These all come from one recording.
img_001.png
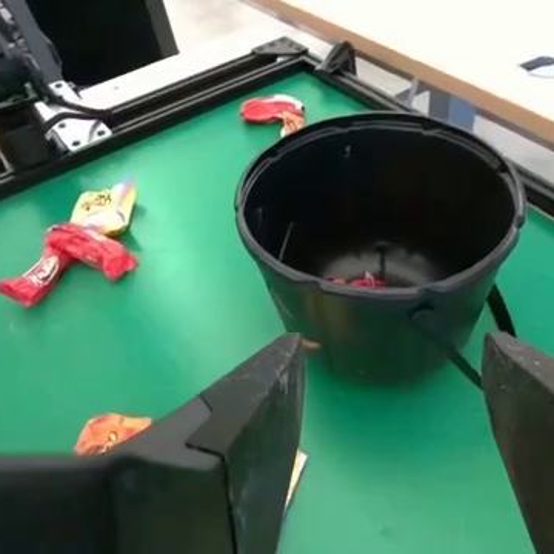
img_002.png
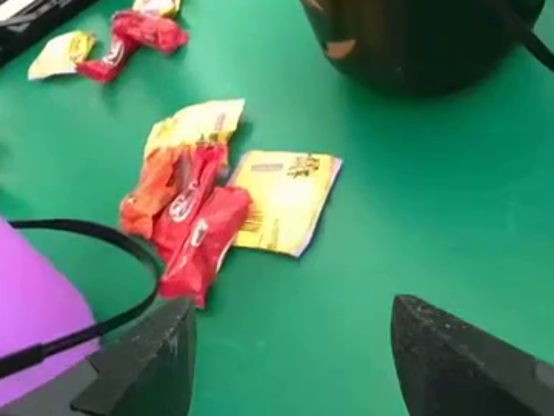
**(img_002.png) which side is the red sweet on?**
Left

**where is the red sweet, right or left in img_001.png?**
Left

